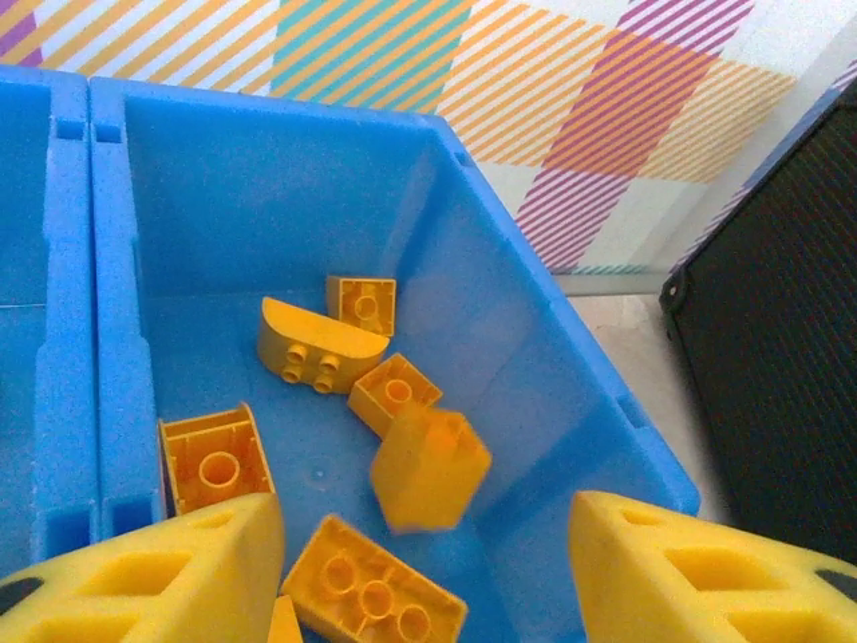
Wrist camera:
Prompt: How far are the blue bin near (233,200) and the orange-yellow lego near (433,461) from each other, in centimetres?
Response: The 3D distance between the blue bin near (233,200) and the orange-yellow lego near (433,461) comes to 14.5cm.

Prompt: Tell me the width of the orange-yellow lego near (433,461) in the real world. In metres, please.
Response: The width of the orange-yellow lego near (433,461) is 0.043m.

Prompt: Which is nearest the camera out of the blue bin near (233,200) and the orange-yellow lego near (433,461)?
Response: The blue bin near (233,200) and the orange-yellow lego near (433,461) differ in depth, and the closer of them is the orange-yellow lego.

